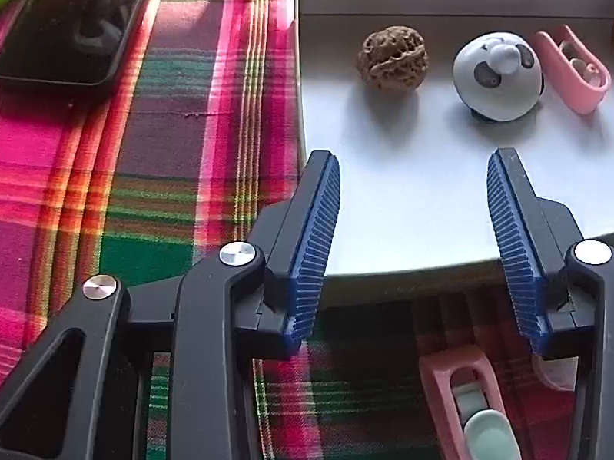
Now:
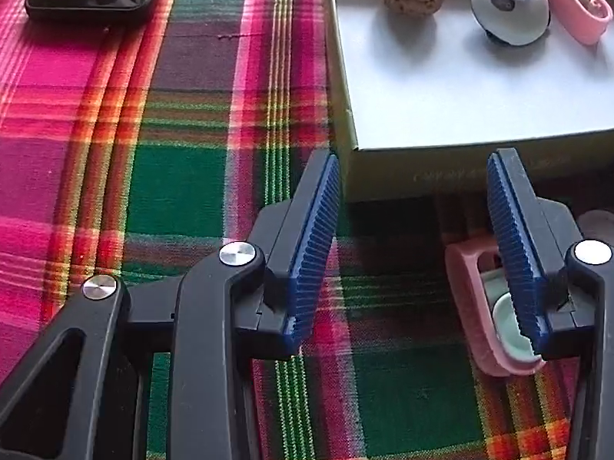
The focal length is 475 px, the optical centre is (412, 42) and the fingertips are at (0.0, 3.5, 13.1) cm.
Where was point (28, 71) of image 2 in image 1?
out of view
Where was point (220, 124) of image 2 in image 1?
[187, 217]
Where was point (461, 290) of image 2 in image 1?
[434, 401]
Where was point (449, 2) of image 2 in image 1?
[432, 74]
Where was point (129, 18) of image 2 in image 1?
[94, 91]
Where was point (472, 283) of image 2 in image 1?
[444, 402]
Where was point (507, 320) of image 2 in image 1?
[479, 438]
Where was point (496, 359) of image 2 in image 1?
out of view
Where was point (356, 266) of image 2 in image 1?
[327, 372]
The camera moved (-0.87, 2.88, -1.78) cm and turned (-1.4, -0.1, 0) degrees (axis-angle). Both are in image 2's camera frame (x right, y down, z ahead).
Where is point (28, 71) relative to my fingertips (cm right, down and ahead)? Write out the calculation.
In image 1: out of view, so can't triangulate
Depth by eye ~ 16.4 cm
Right of the camera ~ -17.6 cm
Down from the camera ~ 1.4 cm
From the fingertips = (right, down, depth) - fingertips = (-17.6, 1.4, 16.4) - (0.0, 3.5, 13.1) = (-17.6, -2.1, 3.3) cm
If I closed now, would that point be between the fingertips? no
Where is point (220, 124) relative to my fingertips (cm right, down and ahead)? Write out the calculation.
In image 1: (187, 217)
Lens distortion: too large to triangulate
Depth by eye ~ 17.3 cm
Right of the camera ~ -7.5 cm
Down from the camera ~ 3.2 cm
From the fingertips = (right, down, depth) - fingertips = (-7.5, 3.2, 17.3) - (0.0, 3.5, 13.1) = (-7.5, -0.3, 4.2) cm
If I closed now, would that point be between the fingertips? no
